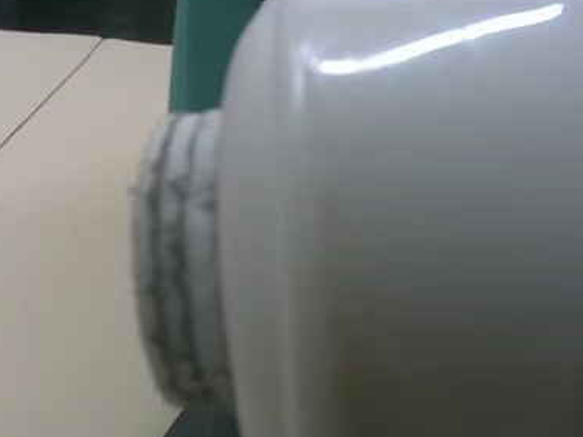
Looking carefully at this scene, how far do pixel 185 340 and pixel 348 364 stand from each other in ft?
0.048

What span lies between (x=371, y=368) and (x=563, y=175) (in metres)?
0.022

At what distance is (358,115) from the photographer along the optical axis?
0.053m

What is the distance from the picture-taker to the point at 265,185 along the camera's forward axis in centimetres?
5.3

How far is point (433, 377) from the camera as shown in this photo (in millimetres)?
50

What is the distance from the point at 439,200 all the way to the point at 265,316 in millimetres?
17

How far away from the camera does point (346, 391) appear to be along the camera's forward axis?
0.166ft

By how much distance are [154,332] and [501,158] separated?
1.31 inches

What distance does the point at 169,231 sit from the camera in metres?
0.054

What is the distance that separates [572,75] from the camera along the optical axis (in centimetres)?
5.0

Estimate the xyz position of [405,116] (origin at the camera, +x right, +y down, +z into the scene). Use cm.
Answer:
(1.0, -0.8, 5.2)

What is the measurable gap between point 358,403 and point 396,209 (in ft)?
0.055

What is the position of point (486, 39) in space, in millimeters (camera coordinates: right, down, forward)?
(17, -15, 53)

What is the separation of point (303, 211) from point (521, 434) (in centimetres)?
2.7

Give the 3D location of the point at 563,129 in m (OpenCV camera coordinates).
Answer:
(0.022, -0.007, 0.049)

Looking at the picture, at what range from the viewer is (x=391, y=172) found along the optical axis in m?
0.051

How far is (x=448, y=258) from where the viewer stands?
0.050 meters

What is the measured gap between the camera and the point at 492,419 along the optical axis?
1.97 inches
